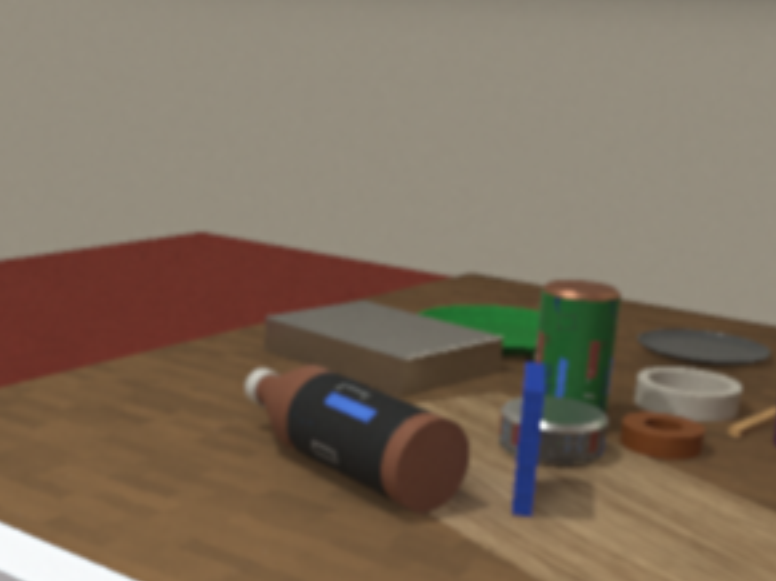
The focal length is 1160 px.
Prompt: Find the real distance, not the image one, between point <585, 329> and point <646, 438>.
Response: approx. 103 millimeters

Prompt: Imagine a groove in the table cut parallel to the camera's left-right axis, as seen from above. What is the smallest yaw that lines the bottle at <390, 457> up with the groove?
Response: approx. 51°

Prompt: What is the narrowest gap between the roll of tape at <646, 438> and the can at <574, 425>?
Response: approx. 24 millimeters

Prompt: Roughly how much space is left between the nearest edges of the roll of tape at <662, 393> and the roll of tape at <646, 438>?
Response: approx. 58 millimeters

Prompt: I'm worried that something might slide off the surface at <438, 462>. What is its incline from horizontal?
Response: approx. 90°

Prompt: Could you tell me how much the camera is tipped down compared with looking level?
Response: approx. 12°

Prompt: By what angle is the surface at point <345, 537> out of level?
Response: approx. 0°

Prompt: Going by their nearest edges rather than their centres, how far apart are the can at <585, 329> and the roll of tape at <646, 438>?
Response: approx. 20 millimeters

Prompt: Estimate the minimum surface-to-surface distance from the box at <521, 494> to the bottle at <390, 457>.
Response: approx. 33 millimeters

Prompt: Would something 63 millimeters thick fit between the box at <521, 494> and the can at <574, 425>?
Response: nope

